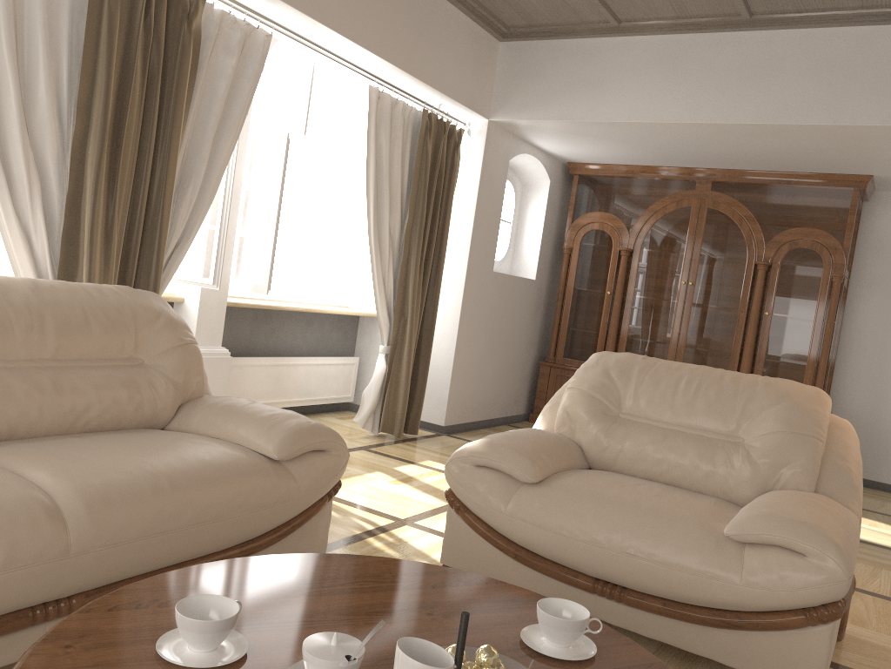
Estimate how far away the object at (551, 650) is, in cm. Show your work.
Endpoints: (520, 634), (596, 652)
Real span ≈ 15.4 cm
Apparent span = √((596 - 520)² + (652 - 634)²) = 78 px
Focal length ≈ 770 px
Distance = focal length · real span / apparent span = 770 · 15.4 / 78 = 152.0 cm
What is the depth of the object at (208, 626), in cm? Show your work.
Endpoints: (175, 607), (241, 607)
Real span ≈ 11.1 cm
Apparent span = 241 - 175 = 66 px
Distance = focal length · real span / apparent span = 770 · 11.1 / 66 = 129.5 cm
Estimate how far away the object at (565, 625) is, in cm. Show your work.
Endpoints: (538, 622), (601, 622)
Real span ≈ 12.3 cm
Apparent span = 601 - 538 = 63 px
Distance = focal length · real span / apparent span = 770 · 12.3 / 63 = 150.3 cm
